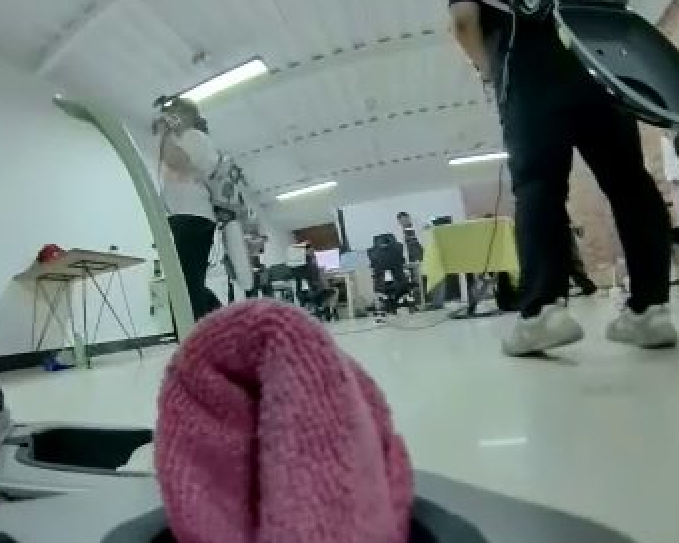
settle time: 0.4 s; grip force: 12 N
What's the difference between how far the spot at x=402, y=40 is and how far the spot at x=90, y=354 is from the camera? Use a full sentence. Seen from the camera, the spot at x=402, y=40 lies further off than the spot at x=90, y=354 by about 2.4 ft.
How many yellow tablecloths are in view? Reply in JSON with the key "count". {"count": 1}
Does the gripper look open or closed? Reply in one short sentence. I can't tell, because the gripper's jaws aren't clearly visible.
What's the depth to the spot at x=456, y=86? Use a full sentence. The image puts the spot at x=456, y=86 at a depth of 12.1 ft.
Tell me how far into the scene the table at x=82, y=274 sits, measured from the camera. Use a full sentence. In this image, the depth of the table at x=82, y=274 is roughly 6.0 ft.
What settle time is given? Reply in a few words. 0.4 s
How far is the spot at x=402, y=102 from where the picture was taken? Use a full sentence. The spot at x=402, y=102 appears at a camera distance of 13.1 ft.
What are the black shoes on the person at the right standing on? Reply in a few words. The shoes are whitish, on a shiny floor.
